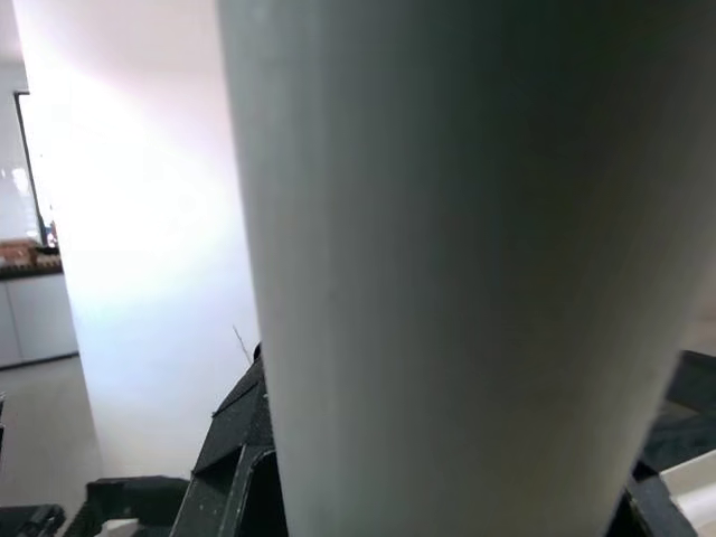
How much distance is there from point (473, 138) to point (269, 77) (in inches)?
0.83

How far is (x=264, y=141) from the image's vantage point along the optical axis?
0.048 meters

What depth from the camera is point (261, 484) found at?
6.2 cm

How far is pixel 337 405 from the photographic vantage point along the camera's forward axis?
0.173 ft

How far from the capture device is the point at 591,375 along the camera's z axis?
49 millimetres

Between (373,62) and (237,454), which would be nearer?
(373,62)

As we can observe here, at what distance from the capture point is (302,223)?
1.85 inches

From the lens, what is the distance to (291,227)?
0.159ft

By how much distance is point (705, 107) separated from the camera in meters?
0.040

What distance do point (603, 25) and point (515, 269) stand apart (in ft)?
0.070

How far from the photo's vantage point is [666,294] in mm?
48

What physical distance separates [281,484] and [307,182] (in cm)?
4.3

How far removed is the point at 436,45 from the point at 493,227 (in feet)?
0.054

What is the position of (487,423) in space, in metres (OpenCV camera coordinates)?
(0.014, 0.018, 0.050)

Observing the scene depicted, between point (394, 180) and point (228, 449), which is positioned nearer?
point (394, 180)

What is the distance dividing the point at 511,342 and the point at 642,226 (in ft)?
0.054

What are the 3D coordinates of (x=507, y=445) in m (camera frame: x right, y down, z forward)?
(0.017, 0.021, 0.051)

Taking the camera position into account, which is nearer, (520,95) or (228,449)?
(520,95)

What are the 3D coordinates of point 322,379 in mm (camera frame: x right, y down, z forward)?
(-4, 13, 52)

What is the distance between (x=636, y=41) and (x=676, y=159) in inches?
0.45

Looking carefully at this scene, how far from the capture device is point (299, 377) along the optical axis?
0.181 feet
